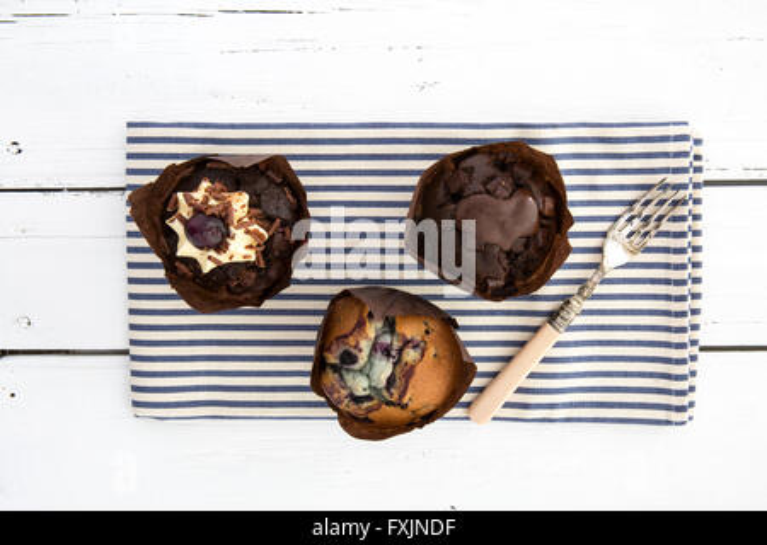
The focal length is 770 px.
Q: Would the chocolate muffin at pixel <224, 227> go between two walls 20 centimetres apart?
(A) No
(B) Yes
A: B
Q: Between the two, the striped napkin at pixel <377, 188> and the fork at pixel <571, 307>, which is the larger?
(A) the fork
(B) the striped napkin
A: B
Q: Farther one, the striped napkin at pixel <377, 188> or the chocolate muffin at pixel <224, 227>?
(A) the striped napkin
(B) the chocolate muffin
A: A
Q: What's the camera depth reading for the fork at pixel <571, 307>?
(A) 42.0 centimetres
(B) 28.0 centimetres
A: A
